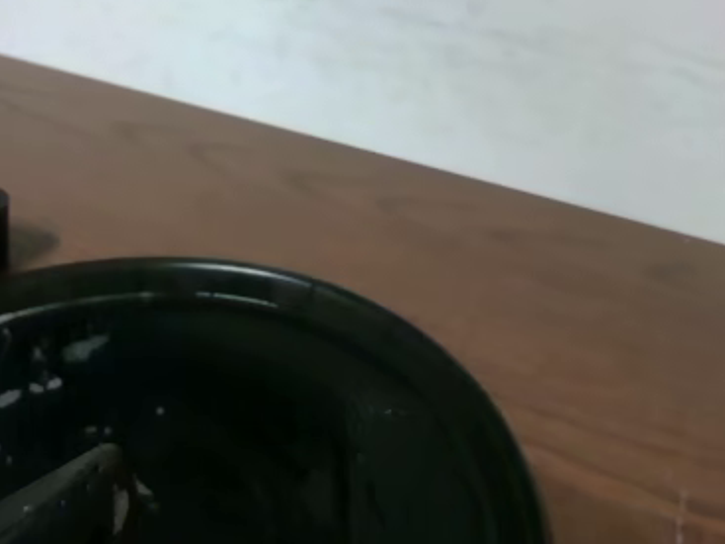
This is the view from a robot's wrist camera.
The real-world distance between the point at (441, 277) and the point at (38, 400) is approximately 10.2 in.
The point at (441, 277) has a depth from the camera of 18.2 in.
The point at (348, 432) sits 12.7 in from the camera.
